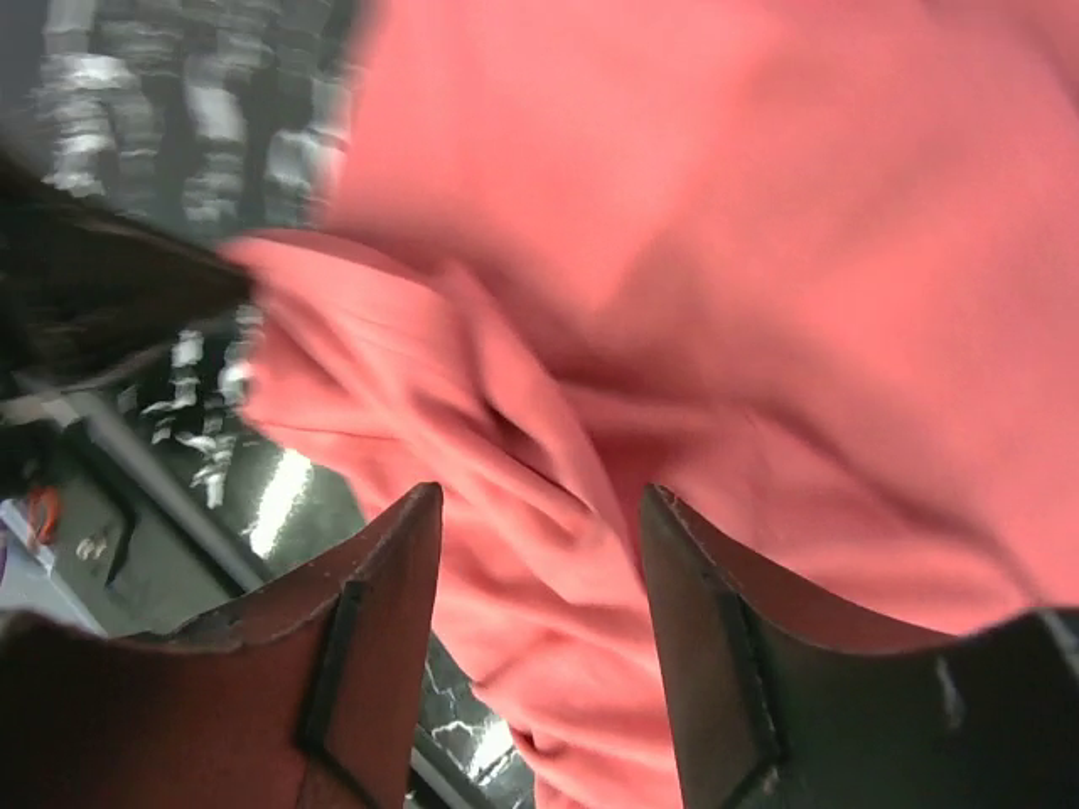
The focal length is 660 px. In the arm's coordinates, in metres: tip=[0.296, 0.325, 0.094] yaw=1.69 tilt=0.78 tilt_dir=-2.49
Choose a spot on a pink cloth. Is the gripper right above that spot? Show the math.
Pink cloth: pixel (739, 253)
Where the gripper would land: (646, 423)
Error right in the picture ≈ 0.028 m
Error up in the picture ≈ 0.053 m
Picture right, in the arm's axes = (cos(yaw), sin(yaw)) = (cos(1.69), sin(1.69)) = (-0.119, 0.993)
Picture up, in the arm's axes = (-sin(yaw), cos(yaw)) = (-0.993, -0.119)
Move = error right × picture right + error up × picture up = 0.028 × (-0.119, 0.993) + 0.053 × (-0.993, -0.119) = (-0.056, 0.021) m
Target = tip + move = (0.296, 0.325) + (-0.056, 0.021) = (0.240, 0.346) m
Distance to move = √((-0.056)² + 0.021²) = 0.060 m
Lined up (within 0.02 m)? 0.060 ≥ 0.02, so no
